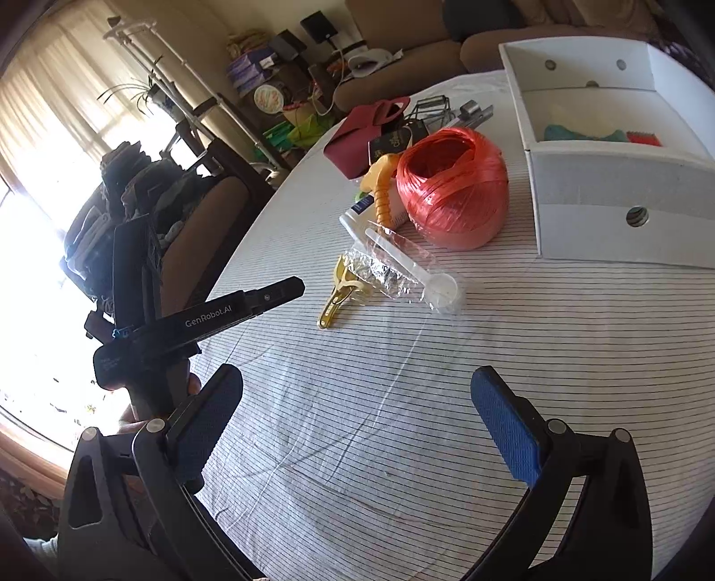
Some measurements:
Input: the depth at the spot at pixel (x=447, y=392)? No need to be exact.
Output: Around 177 mm.
Input: Guess how far the spot at pixel (x=491, y=103) is from the lens. No need to be exact.
Output: 360 mm from the camera.
Input: Give me the range from the camera to the spot at pixel (x=181, y=298). No need to be exact.
Output: The depth is 804 mm.
Input: In this picture, how far from the camera is the spot at pixel (x=284, y=265)? No need to be exact.
Output: The depth is 379 mm.
Input: please estimate depth for the spot at pixel (x=447, y=343)
No need to be exact.
Output: Depth: 198 mm.
